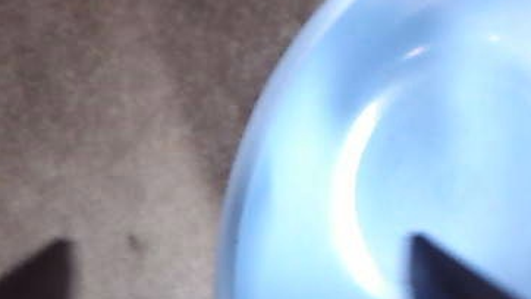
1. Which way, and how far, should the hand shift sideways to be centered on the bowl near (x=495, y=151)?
right: 2.3in
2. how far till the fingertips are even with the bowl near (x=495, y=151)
1.5in
